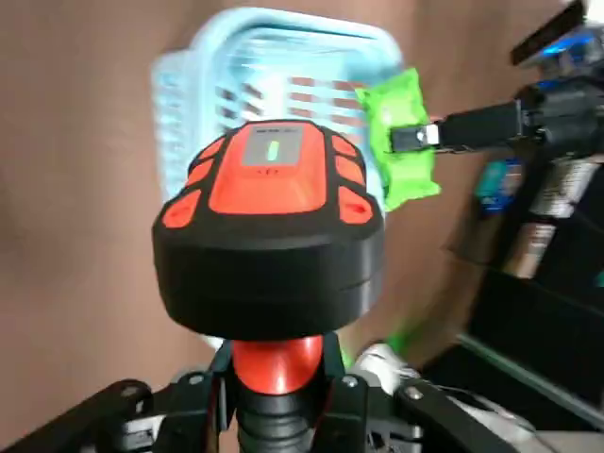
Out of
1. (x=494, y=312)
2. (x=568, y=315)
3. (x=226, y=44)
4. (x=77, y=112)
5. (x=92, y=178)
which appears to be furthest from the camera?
(x=494, y=312)

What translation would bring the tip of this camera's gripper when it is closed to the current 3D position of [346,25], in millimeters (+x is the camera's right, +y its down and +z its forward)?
(46, -232, 165)

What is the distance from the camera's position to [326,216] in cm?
9.4

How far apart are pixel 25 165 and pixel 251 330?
0.371 metres

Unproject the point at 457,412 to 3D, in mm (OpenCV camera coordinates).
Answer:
(39, 46, 93)

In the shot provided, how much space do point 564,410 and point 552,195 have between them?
2.466 feet

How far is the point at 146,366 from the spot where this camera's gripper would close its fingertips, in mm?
447

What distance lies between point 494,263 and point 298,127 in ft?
4.310

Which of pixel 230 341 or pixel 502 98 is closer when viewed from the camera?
pixel 230 341

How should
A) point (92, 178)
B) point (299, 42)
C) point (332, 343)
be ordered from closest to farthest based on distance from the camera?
point (332, 343) → point (299, 42) → point (92, 178)

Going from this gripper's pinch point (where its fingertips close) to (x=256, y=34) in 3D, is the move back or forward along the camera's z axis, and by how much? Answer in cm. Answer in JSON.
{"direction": "forward", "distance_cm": 11.2}

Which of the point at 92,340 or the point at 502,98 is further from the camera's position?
the point at 502,98

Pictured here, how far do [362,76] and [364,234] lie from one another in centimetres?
36.2

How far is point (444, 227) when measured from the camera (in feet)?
3.286

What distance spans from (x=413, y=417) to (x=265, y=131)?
104 millimetres

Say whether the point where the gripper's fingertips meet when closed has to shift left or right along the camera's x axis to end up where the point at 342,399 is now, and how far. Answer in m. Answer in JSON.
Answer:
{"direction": "right", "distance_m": 0.019}

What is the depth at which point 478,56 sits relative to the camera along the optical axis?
2.633ft

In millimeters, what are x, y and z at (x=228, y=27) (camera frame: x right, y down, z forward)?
(-52, -142, 253)

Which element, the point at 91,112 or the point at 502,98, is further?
the point at 502,98

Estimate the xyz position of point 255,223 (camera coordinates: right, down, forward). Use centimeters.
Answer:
(-1.2, -0.2, 9.1)

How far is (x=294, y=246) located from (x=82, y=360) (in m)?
0.486

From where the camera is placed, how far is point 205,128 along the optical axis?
0.880 feet

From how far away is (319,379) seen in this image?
0.122 m

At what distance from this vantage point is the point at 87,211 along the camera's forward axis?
1.303 ft

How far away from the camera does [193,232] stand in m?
0.089

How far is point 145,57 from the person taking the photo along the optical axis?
38.1 cm

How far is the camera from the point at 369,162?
0.433 metres
